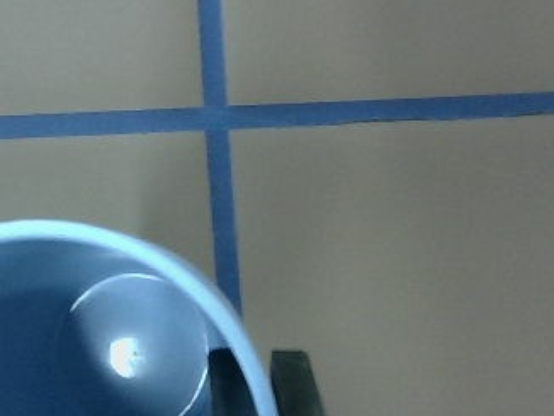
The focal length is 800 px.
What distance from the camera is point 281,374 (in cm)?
15.4

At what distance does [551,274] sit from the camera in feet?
1.10

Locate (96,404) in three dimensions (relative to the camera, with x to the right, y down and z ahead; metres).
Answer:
(-0.054, 0.058, 0.232)

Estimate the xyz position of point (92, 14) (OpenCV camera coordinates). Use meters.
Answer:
(-0.075, -0.079, 0.319)

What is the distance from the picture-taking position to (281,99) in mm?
326

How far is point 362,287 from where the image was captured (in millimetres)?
327

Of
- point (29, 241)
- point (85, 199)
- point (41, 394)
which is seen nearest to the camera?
point (29, 241)

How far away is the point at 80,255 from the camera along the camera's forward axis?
7.79 inches

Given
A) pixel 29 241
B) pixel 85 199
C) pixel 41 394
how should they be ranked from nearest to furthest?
pixel 29 241 < pixel 41 394 < pixel 85 199

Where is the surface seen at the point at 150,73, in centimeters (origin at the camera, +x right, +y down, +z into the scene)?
(-5.1, -5.5, 32.1)

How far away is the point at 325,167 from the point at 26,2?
0.456 feet

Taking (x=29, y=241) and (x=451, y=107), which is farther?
(x=451, y=107)

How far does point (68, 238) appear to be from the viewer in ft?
0.49

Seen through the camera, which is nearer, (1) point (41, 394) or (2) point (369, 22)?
(1) point (41, 394)

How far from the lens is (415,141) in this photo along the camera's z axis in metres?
0.33

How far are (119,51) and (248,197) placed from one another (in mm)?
79

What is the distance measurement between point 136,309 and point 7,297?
50 millimetres

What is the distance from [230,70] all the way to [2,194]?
10.5 cm

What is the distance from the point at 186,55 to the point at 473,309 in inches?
6.14

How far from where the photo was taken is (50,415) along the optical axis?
217 millimetres

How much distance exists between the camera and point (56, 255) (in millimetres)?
186

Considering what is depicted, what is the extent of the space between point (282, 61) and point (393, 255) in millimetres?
91

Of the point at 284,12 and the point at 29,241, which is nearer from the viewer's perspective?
the point at 29,241
